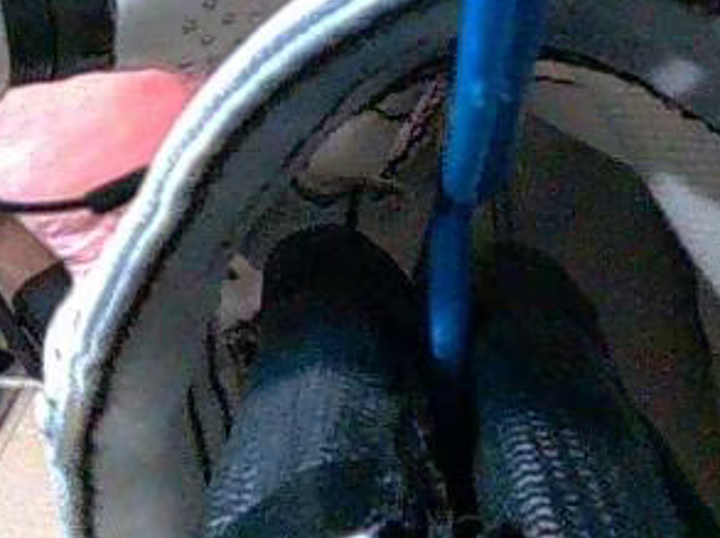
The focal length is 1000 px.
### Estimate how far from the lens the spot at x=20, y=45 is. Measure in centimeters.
It's 31.3 centimeters away.

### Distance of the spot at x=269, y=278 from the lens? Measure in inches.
The camera is 3.5 inches from the spot at x=269, y=278.

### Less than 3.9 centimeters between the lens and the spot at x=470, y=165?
no

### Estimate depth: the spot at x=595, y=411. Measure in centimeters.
About 6.8 centimeters from the camera.

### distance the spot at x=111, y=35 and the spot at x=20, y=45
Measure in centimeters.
It comes to 3.0 centimeters.

